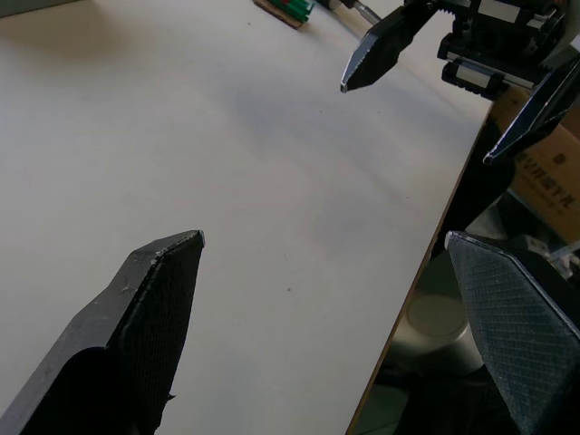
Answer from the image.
[INFO] pixel (483, 73) camera range: 179 mm.
[INFO] farther from lens, pixel (130, 359) or pixel (320, 247): Pixel (320, 247).
[INFO] pixel (404, 176) vs pixel (312, 365) closest: Pixel (312, 365).
[INFO] depth reading for pixel (209, 162): 181 mm.
